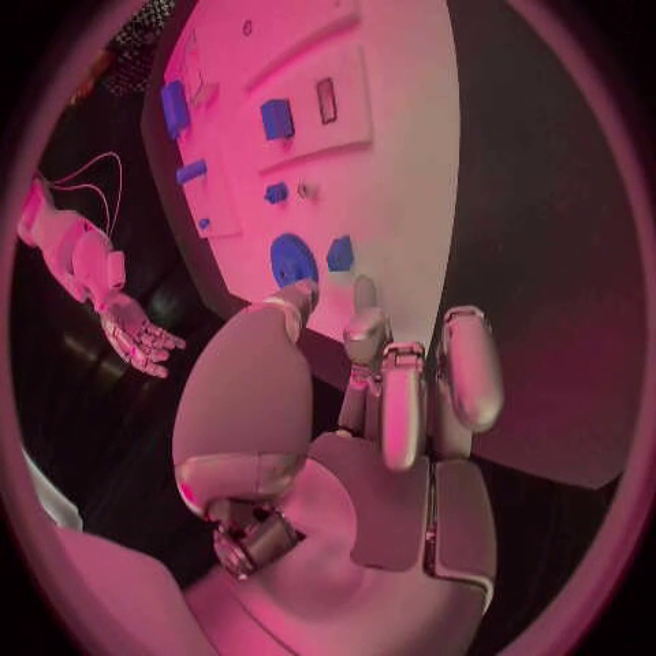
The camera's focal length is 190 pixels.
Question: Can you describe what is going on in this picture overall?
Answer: A robot hand in the foreground reaches toward a pale surface holding several blue pieces of different shapes. Another robotic arm with an open hand is off to the left against a dark background. The view is framed by a round, dark border.

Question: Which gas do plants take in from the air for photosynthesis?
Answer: Carbon dioxide

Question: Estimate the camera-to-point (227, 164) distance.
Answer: Roughly 15.7 cm.

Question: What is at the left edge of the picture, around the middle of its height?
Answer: It is a robotic arm with an open, jointed hand.

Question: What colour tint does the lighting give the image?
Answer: Pink or magenta

